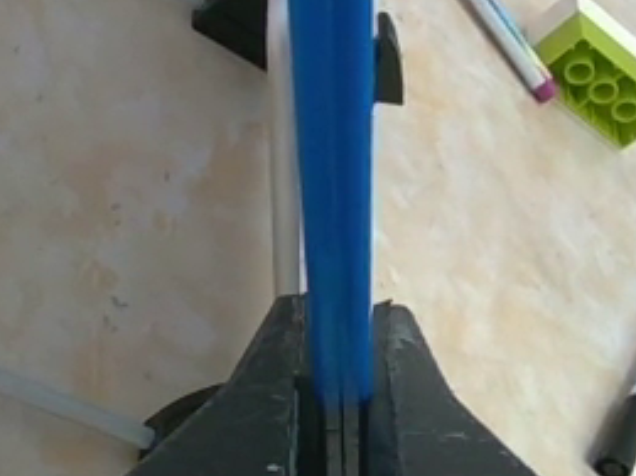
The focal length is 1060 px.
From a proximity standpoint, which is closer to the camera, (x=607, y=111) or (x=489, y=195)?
(x=489, y=195)

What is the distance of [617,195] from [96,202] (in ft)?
0.91

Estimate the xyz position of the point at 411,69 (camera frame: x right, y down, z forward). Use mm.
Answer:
(36, -65, 407)

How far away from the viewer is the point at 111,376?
0.24 m

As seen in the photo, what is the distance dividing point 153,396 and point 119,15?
0.392 ft

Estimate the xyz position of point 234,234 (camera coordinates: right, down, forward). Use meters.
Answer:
(-0.023, -0.001, 0.294)

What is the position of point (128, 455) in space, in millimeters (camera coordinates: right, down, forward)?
(-42, 48, 237)

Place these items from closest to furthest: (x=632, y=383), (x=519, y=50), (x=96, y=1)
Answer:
(x=96, y=1)
(x=632, y=383)
(x=519, y=50)

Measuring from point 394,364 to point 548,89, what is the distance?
37.2cm

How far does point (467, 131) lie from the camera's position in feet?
1.35

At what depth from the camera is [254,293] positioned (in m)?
0.29

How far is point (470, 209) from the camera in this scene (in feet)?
1.25

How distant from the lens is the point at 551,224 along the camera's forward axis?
1.367 ft

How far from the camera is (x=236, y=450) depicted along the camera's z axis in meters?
0.09

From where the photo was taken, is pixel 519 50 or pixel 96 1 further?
pixel 519 50

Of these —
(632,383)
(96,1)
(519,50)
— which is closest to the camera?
(96,1)

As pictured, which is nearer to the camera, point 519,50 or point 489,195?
point 489,195

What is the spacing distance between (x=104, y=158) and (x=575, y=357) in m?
0.19

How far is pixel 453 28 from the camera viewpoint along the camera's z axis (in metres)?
0.45

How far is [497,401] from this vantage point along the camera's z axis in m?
0.33

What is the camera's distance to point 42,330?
9.41 inches

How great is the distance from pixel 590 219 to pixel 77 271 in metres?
0.26

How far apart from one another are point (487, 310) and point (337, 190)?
27.9cm
